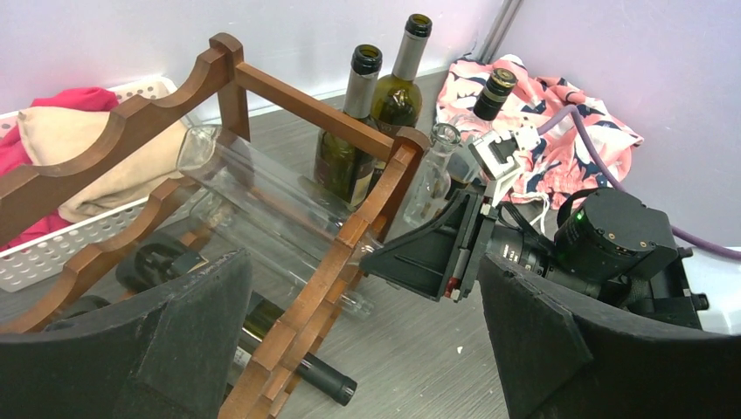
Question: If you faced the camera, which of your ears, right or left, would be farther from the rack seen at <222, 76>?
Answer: left

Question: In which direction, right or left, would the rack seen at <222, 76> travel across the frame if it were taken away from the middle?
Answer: left

